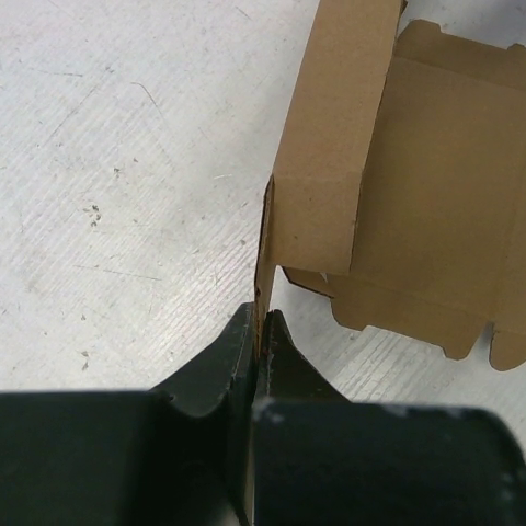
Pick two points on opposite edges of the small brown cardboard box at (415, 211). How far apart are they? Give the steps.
Physical size ≈ 15.4 cm
Endpoints: (394, 330), (448, 35)
Apparent size = √((448 - 394)² + (330 - 35)²) = 300 px
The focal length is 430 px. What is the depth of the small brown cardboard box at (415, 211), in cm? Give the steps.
Depth = focal length × physical size / apparent size = 430 × 15.4 / 300 = 22.1 cm
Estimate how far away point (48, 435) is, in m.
0.03
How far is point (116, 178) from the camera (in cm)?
23.3
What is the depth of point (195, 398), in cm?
7.3
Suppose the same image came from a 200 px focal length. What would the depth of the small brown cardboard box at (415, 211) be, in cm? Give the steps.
Depth = focal length × physical size / apparent size = 200 × 15.4 / 300 = 10.3 cm
